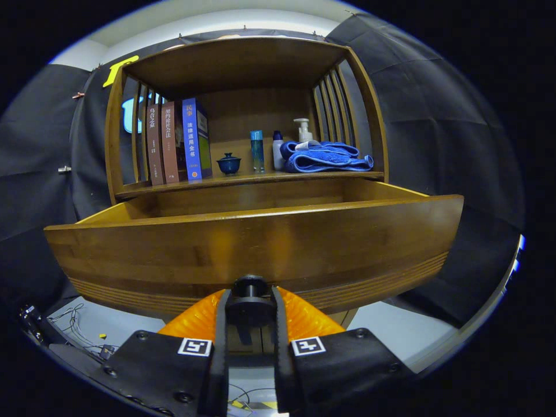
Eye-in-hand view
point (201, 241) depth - 13 cm
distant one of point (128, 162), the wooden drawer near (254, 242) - point (128, 162)
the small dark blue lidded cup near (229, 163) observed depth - 51 cm
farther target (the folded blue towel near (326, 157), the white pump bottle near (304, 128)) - the white pump bottle
